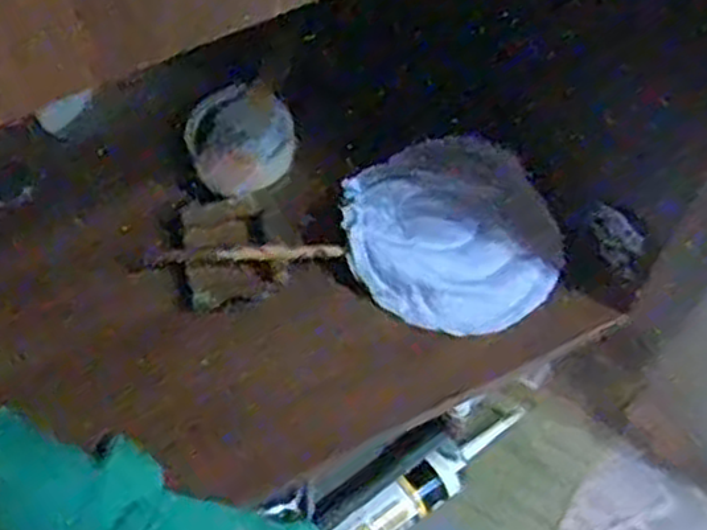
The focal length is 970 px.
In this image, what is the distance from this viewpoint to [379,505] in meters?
0.842

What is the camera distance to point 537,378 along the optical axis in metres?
0.923

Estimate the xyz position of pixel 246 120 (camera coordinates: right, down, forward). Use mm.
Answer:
(-83, -112, 750)

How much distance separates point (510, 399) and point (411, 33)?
386 mm

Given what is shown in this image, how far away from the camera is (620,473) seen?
905 mm

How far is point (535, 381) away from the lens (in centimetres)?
92.5

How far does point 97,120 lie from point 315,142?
0.561ft

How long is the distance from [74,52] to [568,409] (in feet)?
1.782

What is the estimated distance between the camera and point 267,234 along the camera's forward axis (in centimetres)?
74.7

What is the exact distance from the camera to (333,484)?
2.738 feet

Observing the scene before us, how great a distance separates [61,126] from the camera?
0.732 meters

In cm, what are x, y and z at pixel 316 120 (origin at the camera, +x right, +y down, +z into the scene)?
(-3.0, -11.4, 76.7)

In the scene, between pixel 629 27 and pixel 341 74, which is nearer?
pixel 629 27

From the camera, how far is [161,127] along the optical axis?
735mm

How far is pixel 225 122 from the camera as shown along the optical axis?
74.3cm

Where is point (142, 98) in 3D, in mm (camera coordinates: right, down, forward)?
(-160, -126, 724)

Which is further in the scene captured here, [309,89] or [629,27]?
[309,89]

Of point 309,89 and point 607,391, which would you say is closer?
point 309,89

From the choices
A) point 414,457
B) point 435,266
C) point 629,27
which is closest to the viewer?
point 629,27

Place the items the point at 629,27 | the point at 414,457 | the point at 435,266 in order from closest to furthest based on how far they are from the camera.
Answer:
1. the point at 629,27
2. the point at 435,266
3. the point at 414,457

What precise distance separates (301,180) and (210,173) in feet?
0.257

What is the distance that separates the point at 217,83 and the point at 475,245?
233 mm
